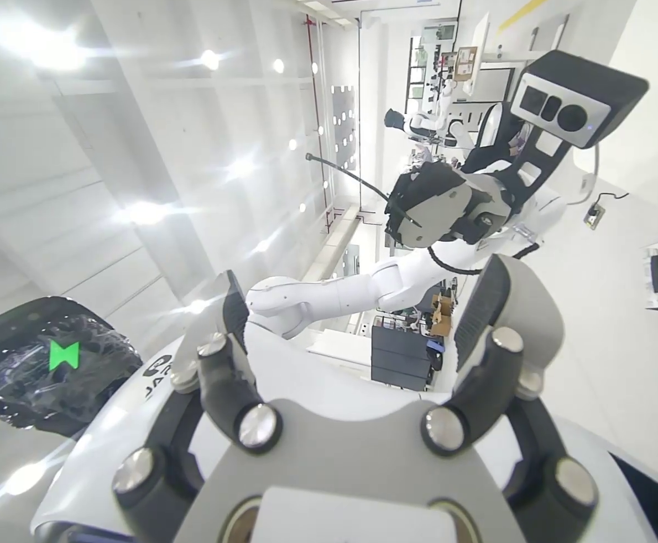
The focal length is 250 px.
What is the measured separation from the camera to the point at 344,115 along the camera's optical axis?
21.424 feet

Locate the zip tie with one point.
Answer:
(370, 186)

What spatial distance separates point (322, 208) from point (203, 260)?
386.4cm

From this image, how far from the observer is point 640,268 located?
3.055 feet

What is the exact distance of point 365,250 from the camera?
7.084m

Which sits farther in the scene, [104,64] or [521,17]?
[104,64]

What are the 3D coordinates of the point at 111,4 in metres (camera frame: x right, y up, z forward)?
(-2.639, 3.266, 3.039)

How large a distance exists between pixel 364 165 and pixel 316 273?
3.428 metres

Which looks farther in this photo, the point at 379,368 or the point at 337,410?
the point at 379,368

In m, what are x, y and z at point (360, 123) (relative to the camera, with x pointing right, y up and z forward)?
(0.892, 4.081, 6.384)

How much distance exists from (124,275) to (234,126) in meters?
3.191

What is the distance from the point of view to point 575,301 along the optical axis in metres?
1.305

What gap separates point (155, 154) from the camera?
12.761 feet

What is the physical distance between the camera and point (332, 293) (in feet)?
1.700

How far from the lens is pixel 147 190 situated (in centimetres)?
402.9

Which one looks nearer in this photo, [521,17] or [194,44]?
[521,17]

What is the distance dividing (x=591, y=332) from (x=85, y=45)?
5.587 m

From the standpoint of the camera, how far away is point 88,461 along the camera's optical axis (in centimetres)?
30.1
